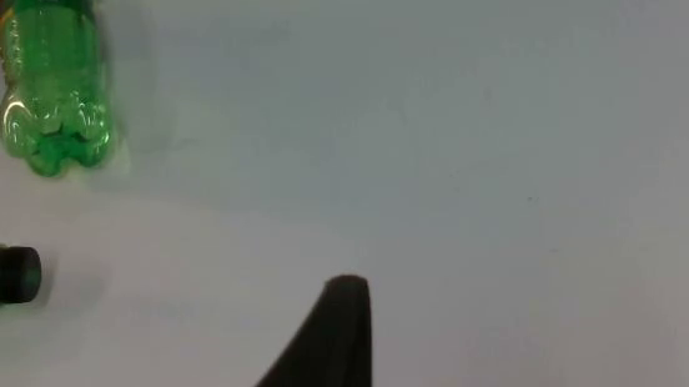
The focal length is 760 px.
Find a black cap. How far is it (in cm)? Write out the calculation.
Pixel: (20, 262)
Edge pixels: (21, 247), (21, 302)
Apparent size = 302 - 247 = 55 px
True size ~ 2.8 cm
Distance from the camera = focal length * true size / apparent size = 760 * 2.8 / 55 = 38.7 cm
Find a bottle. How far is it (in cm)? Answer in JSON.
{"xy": [56, 119], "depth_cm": 44.8}
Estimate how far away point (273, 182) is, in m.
0.472
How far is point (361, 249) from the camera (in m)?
0.442
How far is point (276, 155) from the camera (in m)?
0.486
